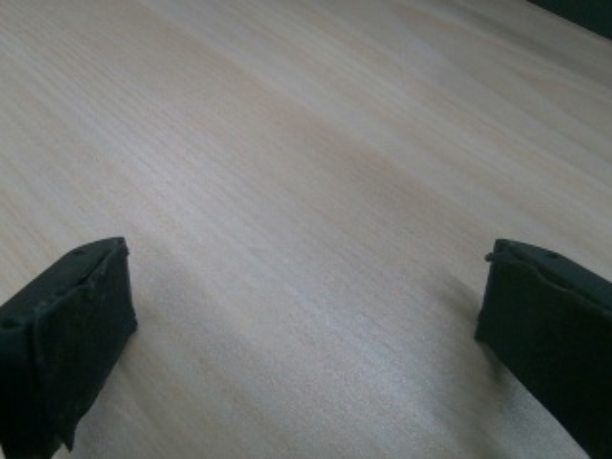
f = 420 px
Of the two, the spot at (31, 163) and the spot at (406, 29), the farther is the spot at (406, 29).
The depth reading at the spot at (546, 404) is 0.076 meters.
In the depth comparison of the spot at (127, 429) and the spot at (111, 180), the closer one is the spot at (127, 429).
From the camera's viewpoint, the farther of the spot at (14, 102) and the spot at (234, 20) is the spot at (234, 20).
